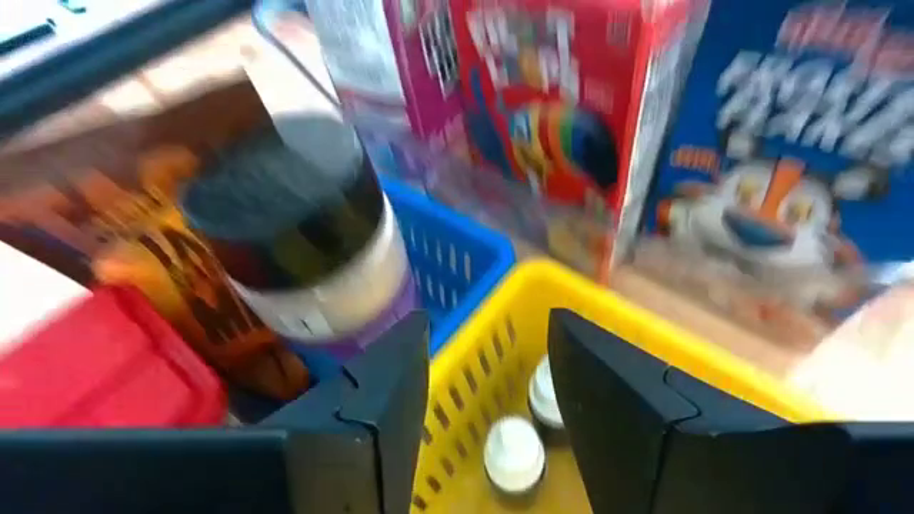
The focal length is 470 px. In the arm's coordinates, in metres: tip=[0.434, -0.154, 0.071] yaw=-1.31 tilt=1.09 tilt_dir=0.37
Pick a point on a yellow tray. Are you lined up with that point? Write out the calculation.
Yellow tray: at (487, 361)
Where the gripper would land if lowered straight down: (520, 413)
Offset right in the picture ≈ -0.008 m
Offset up in the picture ≈ 0.012 m
Picture right, in the arm's axes = (cos(yaw), sin(yaw)) = (cos(-1.31), sin(-1.31)) = (0.258, -0.966)
Picture up, in the arm's axes = (-sin(yaw), cos(yaw)) = (0.966, 0.258)
Move = offset right * picture right + offset up * picture up = -0.008 * (0.258, -0.966) + 0.012 * (0.966, 0.258) = (0.010, 0.011) m
Target = tip + move = (0.434, -0.154) + (0.010, 0.011) = (0.444, -0.143) m
Distance to move = sqrt(0.010^2 + 0.011^2) = 0.015 m
Lined up (within 0.02 m)? 0.015 < 0.02, so yes
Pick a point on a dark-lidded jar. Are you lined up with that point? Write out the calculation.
Dark-lidded jar: at (287, 209)
Where the gripper would land if lowered straight down: (520, 413)
Offset right in the picture ≈ -0.039 m
Offset up in the picture ≈ 0.013 m
Picture right, in the arm's axes = (cos(yaw), sin(yaw)) = (cos(-1.31), sin(-1.31)) = (0.258, -0.966)
Picture up, in the arm's axes = (-sin(yaw), cos(yaw)) = (0.966, 0.258)
Move = offset right * picture right + offset up * picture up = -0.039 * (0.258, -0.966) + 0.013 * (0.966, 0.258) = (0.002, 0.041) m
Target = tip + move = (0.434, -0.154) + (0.002, 0.041) = (0.436, -0.113) m
Distance to move = sqrt(0.002^2 + 0.041^2) = 0.041 m
Lined up (within 0.02 m)? 0.041 >= 0.02, so no
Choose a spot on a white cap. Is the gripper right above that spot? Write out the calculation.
White cap: at (516, 451)
Where the gripper would land if lowered straight down: (520, 413)
Offset right in the picture ≈ -0.002 m
Offset up in the picture ≈ -0.015 m
Picture right, in the arm's axes = (cos(yaw), sin(yaw)) = (cos(-1.31), sin(-1.31)) = (0.258, -0.966)
Picture up, in the arm's axes = (-sin(yaw), cos(yaw)) = (0.966, 0.258)
Move = offset right * picture right + offset up * picture up = -0.002 * (0.258, -0.966) + (-0.015) * (0.966, 0.258) = (-0.015, -0.002) m
Target = tip + move = (0.434, -0.154) + (-0.015, -0.002) = (0.419, -0.156) m
Distance to move = sqrt((-0.015)^2 + (-0.002)^2) = 0.015 m
Lined up (within 0.02 m)? 0.015 < 0.02, so yes
